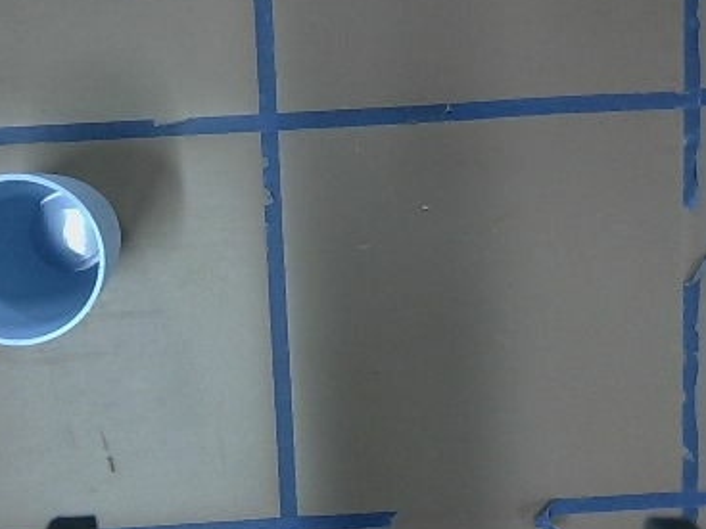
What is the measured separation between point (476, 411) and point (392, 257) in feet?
0.344

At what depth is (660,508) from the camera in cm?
55.4

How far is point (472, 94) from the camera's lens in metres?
0.500

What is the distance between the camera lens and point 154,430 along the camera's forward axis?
52.0cm

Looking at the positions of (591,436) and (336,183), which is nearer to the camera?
(336,183)

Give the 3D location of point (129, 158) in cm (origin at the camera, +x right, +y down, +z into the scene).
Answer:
(-12.6, -6.0, 49.1)

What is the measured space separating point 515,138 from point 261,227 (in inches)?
5.99

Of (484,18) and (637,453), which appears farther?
(637,453)

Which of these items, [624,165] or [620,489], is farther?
[620,489]

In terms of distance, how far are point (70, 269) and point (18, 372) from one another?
0.224 ft

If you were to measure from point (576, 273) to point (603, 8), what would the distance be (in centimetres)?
15.0

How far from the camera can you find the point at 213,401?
519mm

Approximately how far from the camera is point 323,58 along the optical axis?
48.9cm

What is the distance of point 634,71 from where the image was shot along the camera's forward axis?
1.657ft

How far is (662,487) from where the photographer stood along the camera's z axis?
1.809ft

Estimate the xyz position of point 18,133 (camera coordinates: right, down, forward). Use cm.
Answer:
(-18.7, -7.3, 48.3)

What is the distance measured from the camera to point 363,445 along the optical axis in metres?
0.531

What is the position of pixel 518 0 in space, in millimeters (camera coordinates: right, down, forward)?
(92, -147, 492)

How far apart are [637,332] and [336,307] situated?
17.7 centimetres

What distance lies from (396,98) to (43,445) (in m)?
0.287

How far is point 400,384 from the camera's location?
1.728ft
